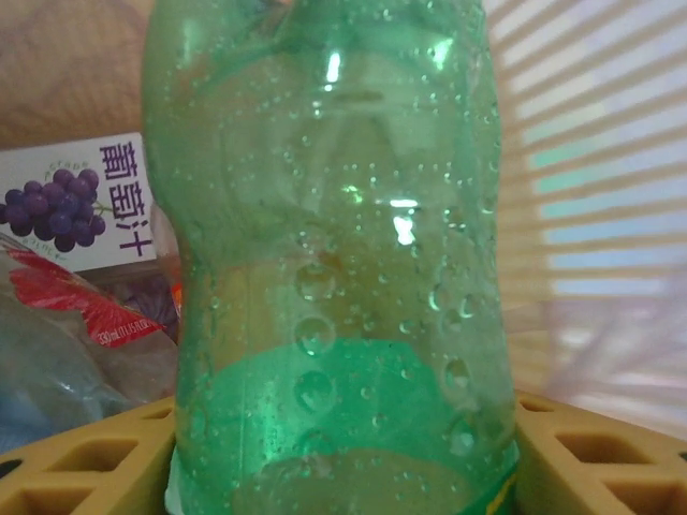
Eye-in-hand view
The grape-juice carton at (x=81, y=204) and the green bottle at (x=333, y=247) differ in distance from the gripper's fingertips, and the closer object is the green bottle.
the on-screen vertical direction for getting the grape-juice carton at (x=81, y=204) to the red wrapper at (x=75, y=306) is down
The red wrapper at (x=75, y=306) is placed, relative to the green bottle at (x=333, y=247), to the left in this shot.
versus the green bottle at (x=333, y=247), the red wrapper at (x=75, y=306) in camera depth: farther
